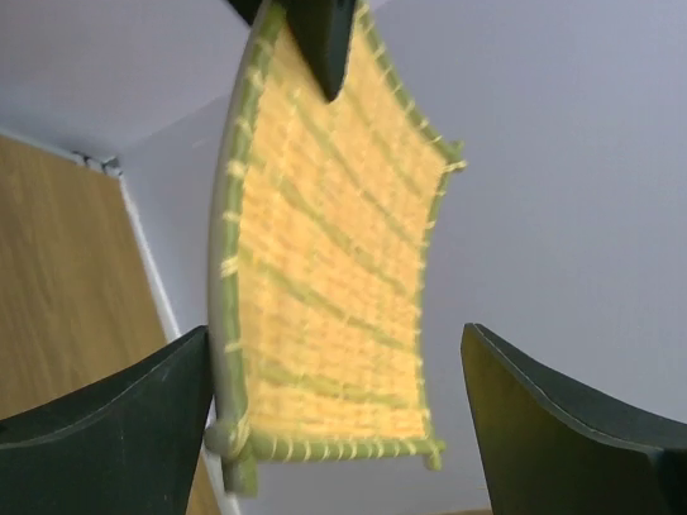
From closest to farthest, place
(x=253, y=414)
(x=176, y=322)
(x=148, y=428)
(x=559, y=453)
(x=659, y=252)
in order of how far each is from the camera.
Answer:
(x=559, y=453), (x=148, y=428), (x=253, y=414), (x=659, y=252), (x=176, y=322)

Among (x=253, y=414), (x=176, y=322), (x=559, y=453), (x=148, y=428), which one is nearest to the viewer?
(x=559, y=453)

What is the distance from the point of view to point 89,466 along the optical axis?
0.263 ft

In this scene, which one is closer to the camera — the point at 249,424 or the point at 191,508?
the point at 249,424

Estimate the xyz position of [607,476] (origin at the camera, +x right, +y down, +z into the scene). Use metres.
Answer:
(0.033, 0.028, 0.061)

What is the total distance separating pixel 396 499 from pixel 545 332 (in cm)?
24.3

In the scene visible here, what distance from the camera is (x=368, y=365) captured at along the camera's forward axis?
24.7cm

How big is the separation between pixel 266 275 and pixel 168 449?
73 millimetres

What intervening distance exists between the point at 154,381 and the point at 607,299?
1.638 ft

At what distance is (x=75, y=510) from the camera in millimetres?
76

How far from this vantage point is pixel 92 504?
81 mm

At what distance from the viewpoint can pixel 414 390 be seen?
287 mm

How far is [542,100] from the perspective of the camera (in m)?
0.530

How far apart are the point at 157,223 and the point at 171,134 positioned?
0.116m

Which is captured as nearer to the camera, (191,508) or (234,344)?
(234,344)

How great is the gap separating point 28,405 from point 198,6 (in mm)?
386

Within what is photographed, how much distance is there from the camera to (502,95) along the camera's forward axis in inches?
21.32

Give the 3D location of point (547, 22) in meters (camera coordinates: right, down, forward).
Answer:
(0.221, -0.255, 0.533)

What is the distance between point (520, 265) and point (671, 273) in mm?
144

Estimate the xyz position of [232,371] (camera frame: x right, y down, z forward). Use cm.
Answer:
(-3.0, 3.1, 13.5)

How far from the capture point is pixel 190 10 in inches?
19.19

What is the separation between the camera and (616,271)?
1.627 ft

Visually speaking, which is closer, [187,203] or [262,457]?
[262,457]
